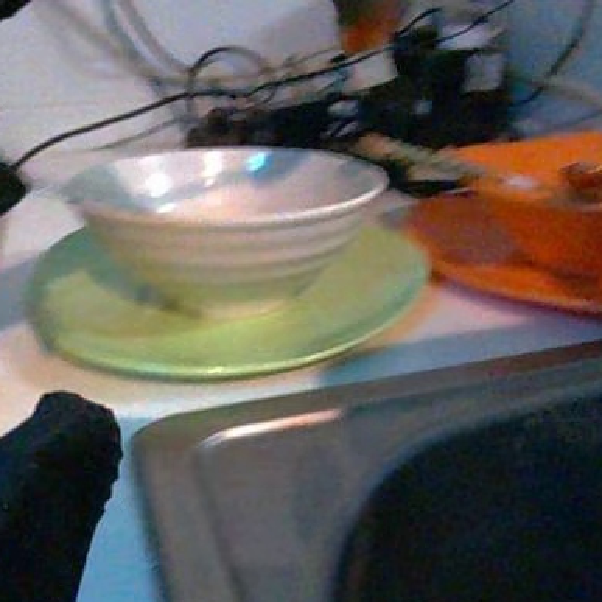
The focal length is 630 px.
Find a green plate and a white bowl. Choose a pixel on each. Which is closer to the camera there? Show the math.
Green plate: pixel (98, 319), depth ≈ 31.3 cm
White bowl: pixel (226, 229), depth ≈ 25.5 cm
Comparison: 25.5 < 31.3
Closer: white bowl
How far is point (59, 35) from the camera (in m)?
0.71
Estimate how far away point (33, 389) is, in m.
0.27
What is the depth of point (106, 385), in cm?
27.5
